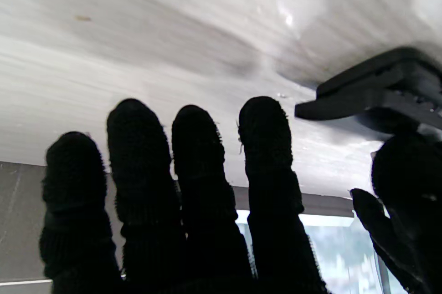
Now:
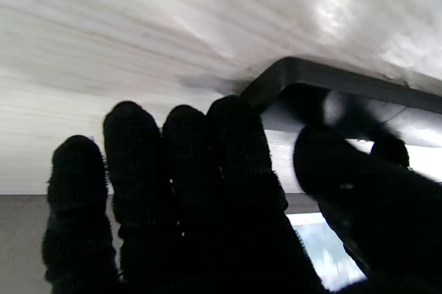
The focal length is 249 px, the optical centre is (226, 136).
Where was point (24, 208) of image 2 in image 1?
hidden
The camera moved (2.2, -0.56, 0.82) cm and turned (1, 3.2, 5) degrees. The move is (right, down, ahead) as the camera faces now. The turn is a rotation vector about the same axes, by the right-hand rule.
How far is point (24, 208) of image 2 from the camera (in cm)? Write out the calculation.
In image 1: hidden, so can't triangulate
Depth ~ 32.8 cm
